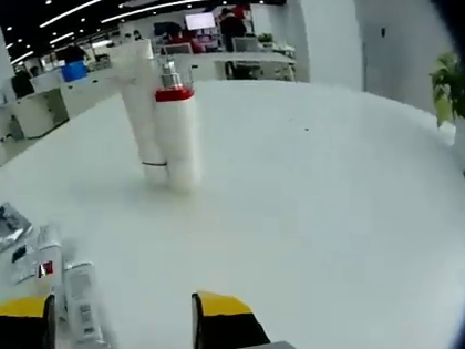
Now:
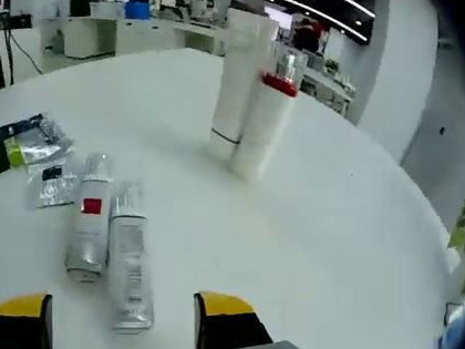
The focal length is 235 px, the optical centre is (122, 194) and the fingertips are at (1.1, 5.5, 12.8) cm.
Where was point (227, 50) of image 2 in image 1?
[121, 88]
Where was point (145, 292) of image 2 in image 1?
[98, 323]
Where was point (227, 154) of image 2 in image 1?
[164, 177]
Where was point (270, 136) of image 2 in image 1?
[187, 145]
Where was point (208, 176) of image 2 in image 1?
[153, 203]
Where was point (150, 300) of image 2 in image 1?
[103, 327]
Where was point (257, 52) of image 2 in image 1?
[144, 75]
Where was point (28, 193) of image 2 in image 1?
[4, 275]
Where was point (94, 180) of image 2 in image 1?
[46, 247]
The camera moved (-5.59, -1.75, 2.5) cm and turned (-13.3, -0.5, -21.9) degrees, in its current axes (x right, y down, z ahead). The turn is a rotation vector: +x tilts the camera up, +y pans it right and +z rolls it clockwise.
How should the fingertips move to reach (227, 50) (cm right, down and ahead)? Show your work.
In image 1: (121, 88)
Lens distortion: too large to triangulate
Estimated depth: about 20.4 cm
Right of the camera: about 11.5 cm
Down from the camera: about -15.9 cm
From the fingertips = (right, down, depth) - fingertips = (11.5, -15.9, 20.4) - (1.1, 5.5, 12.8) = (10.4, -21.4, 7.6) cm
If I closed now, would that point be between the fingertips? no
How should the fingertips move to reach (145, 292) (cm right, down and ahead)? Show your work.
In image 1: (98, 323)
Lens distortion: too large to triangulate
Estimated depth: about 13.6 cm
Right of the camera: about 1.4 cm
Down from the camera: about 6.1 cm
From the fingertips = (right, down, depth) - fingertips = (1.4, 6.1, 13.6) - (1.1, 5.5, 12.8) = (0.3, 0.6, 0.8) cm
If I closed now, would that point be between the fingertips? maybe
